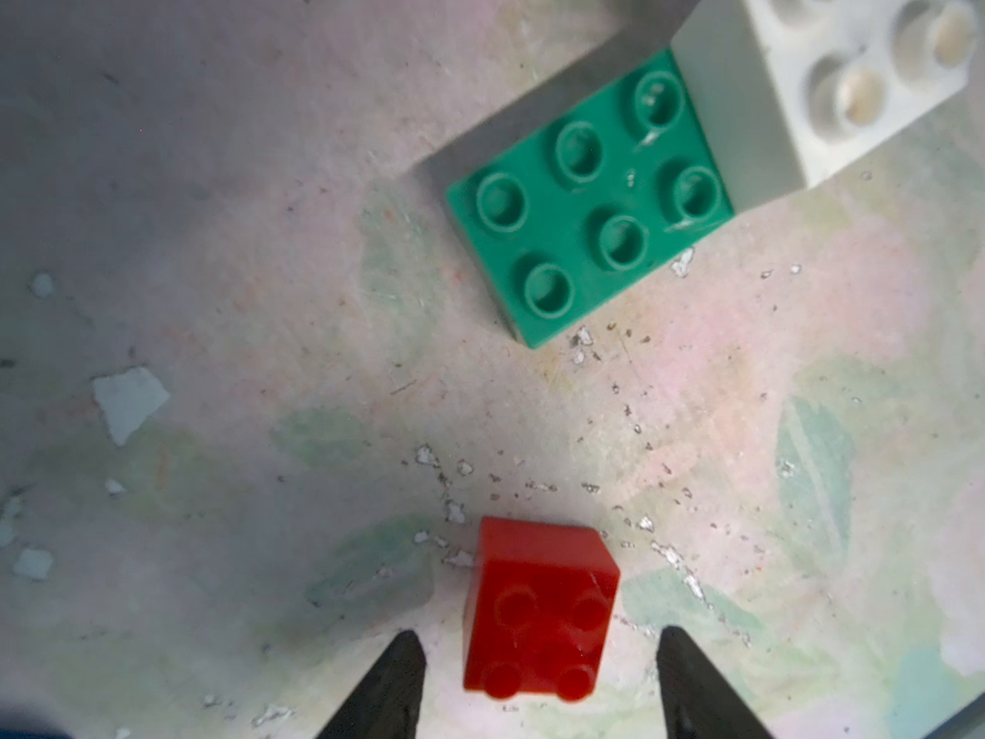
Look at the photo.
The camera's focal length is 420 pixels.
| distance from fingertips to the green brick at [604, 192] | 8.8 centimetres |
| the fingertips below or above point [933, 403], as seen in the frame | below |
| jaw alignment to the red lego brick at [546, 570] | 0.1 centimetres right; 1.6 centimetres up |
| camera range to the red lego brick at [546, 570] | 9.0 centimetres |
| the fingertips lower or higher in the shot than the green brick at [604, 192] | lower |
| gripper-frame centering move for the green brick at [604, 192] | 1.2 centimetres right; 8.5 centimetres up |
